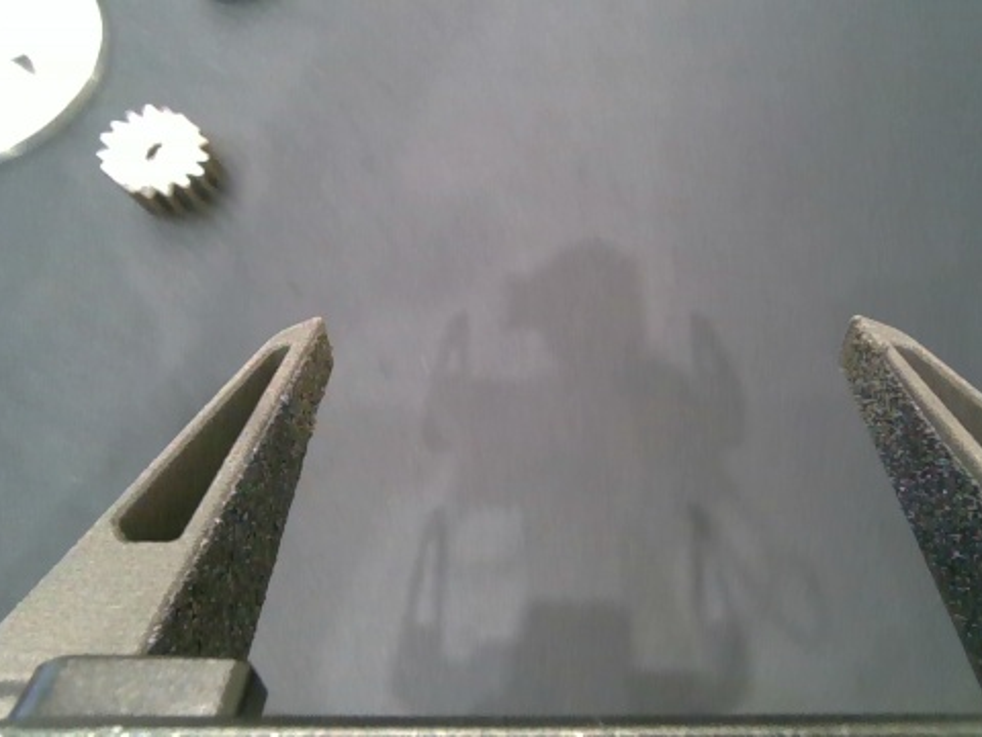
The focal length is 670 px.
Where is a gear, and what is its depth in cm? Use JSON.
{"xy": [158, 162], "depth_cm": 29.0}
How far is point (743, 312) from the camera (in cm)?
29.2
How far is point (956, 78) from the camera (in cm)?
32.5
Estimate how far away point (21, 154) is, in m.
0.32
